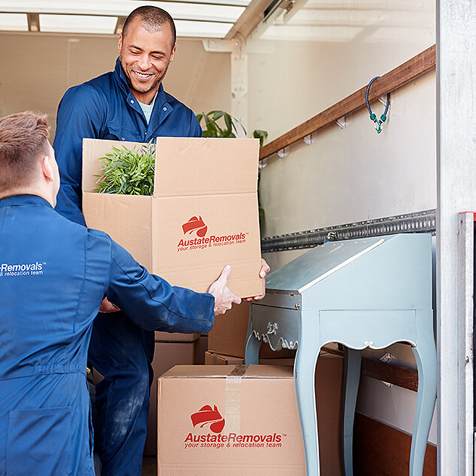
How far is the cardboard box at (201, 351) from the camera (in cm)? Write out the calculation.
Opposite edges: (201, 334), (199, 364)
Real span ≈ 15.9 cm
Span in the image = √((201 − 199)² + (364 − 334)²) = 30 px
Focal length ≈ 740 px
Depth = focal length × real span ÷ span in the image = 740 × 15.9 ÷ 30 = 392.2 cm
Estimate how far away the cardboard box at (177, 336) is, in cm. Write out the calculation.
Opposite edges: (154, 334), (200, 337)
Real span ≈ 24.0 cm
Span in the image = √((200 − 154)² + (337 − 334)²) = 46 px
Depth = focal length × real span ÷ span in the image = 740 × 24.0 ÷ 46 = 386.1 cm
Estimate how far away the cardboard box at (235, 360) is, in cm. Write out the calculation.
Opposite edges: (204, 357), (293, 361)
Real span ≈ 39.7 cm
Span in the image = √((293 − 204)² + (361 − 357)²) = 89 px
Depth = focal length × real span ÷ span in the image = 740 × 39.7 ÷ 89 = 330.1 cm
